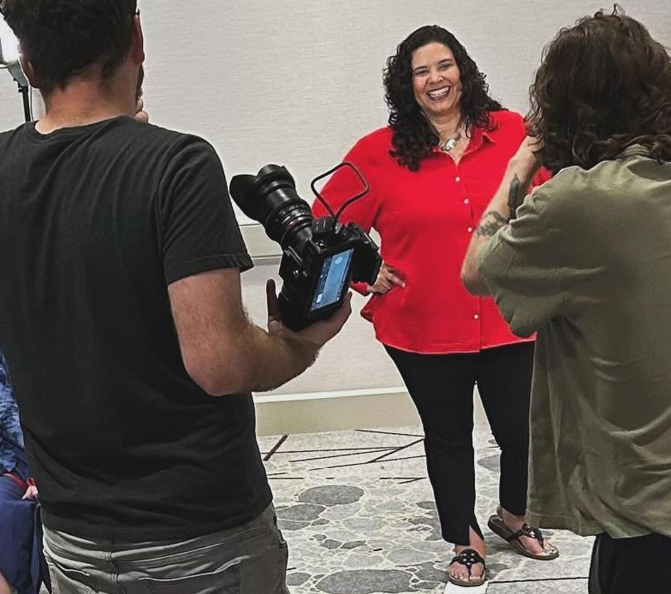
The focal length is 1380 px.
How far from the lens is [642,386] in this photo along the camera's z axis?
1.92 m

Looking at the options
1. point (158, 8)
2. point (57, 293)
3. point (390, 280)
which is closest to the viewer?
point (57, 293)

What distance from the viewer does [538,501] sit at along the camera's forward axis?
209 cm

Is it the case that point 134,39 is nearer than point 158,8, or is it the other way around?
point 134,39

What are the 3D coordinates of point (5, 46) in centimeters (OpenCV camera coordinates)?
(-100, -76, 413)

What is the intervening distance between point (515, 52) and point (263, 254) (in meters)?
1.21

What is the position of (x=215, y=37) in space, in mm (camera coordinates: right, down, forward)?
(-444, -958, 5042)

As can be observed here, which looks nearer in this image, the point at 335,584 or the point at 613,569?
the point at 613,569

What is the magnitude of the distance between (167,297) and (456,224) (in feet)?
6.65

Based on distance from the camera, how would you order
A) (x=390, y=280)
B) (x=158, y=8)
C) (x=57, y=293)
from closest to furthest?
(x=57, y=293) → (x=390, y=280) → (x=158, y=8)

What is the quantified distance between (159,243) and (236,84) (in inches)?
136

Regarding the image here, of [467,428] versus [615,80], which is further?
[467,428]

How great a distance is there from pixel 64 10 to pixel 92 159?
0.63 ft

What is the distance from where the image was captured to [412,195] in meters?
3.71

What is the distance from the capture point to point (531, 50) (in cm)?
509

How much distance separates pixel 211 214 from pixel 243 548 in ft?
1.58

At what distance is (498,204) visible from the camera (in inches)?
90.2

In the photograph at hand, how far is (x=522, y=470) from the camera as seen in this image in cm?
384

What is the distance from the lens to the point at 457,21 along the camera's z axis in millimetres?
5048

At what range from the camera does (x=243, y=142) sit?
510 cm

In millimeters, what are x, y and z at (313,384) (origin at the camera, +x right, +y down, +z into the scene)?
(-84, 336, 5329)

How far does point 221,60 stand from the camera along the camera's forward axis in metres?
5.06

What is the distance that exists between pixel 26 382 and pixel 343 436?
3.41 metres
